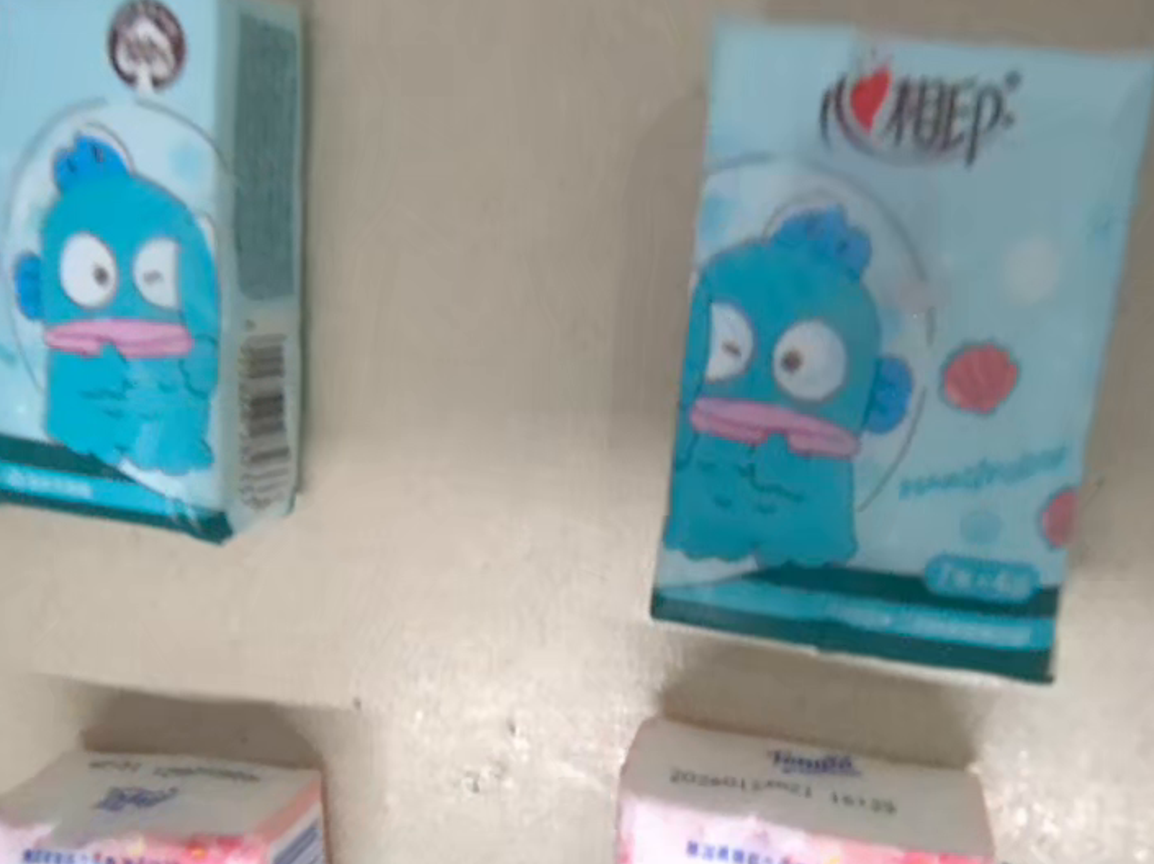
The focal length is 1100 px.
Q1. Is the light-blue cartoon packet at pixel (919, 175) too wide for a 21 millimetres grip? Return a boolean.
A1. True

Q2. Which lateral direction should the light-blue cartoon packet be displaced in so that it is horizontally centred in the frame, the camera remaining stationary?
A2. Left.

